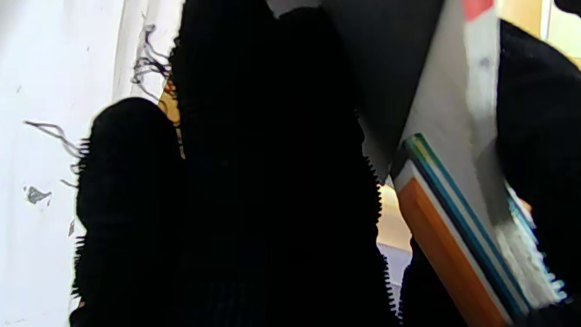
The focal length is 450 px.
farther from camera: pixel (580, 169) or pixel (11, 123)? pixel (11, 123)
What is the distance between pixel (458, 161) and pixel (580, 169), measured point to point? 2.2 cm
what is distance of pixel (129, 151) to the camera 9.5 cm
